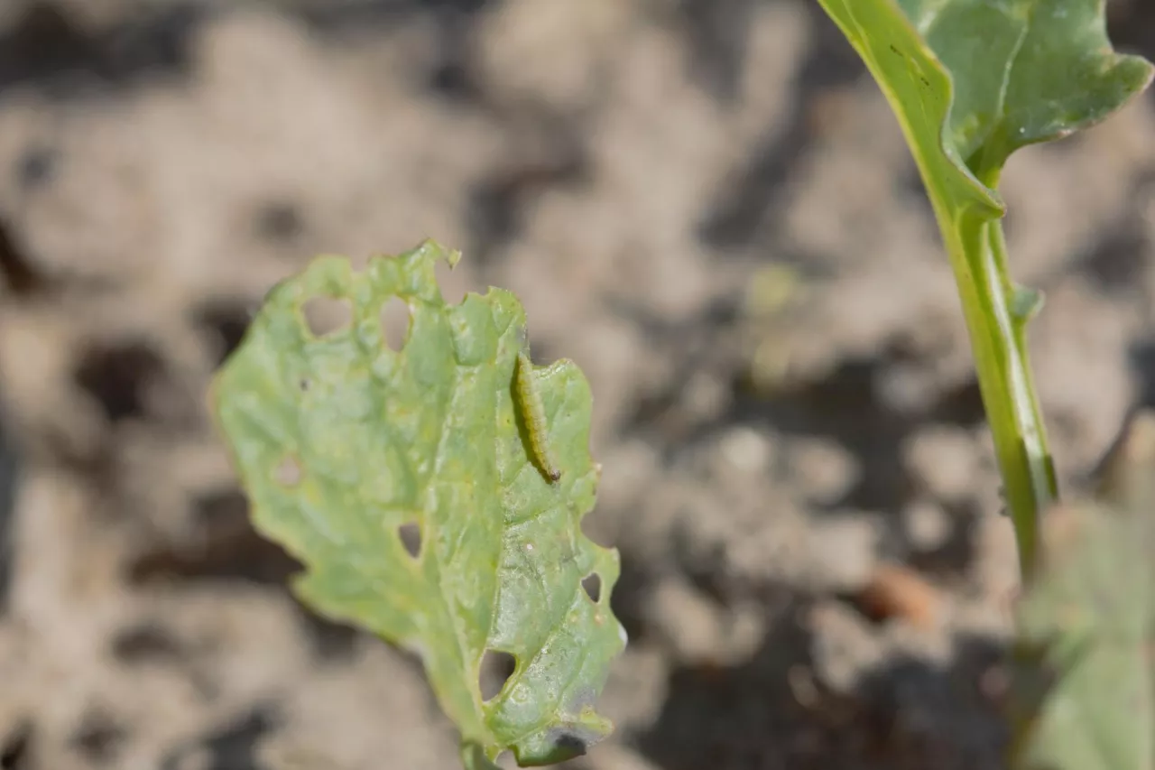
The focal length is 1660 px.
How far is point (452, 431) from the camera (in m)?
0.121
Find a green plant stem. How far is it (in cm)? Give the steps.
Position in the image: (1002, 369)
Edge pixels: (919, 164), (1034, 570)
Span in the image = sqrt((1034 - 919)**2 + (570 - 164)**2) = 422 px
True span ~ 3.2 cm
Distance from the camera = focal length * true span / span in the image = 1660 * 3.2 / 422 = 12.6 cm
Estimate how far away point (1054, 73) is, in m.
0.125
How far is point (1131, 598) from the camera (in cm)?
10.0
